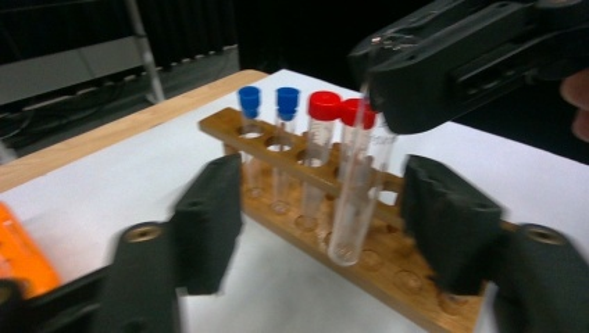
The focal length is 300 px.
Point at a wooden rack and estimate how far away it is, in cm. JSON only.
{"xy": [391, 272], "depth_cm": 22.1}
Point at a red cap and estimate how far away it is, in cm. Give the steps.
Location: (324, 100)
Opposite edges: (309, 106), (338, 106)
Apparent size = 338 - 309 = 29 px
Real size: about 1.7 cm
Depth = focal length * real size / apparent size = 300 * 1.7 / 29 = 17.6 cm
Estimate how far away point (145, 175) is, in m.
0.331
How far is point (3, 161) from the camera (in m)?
1.299
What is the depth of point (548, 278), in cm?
5.4
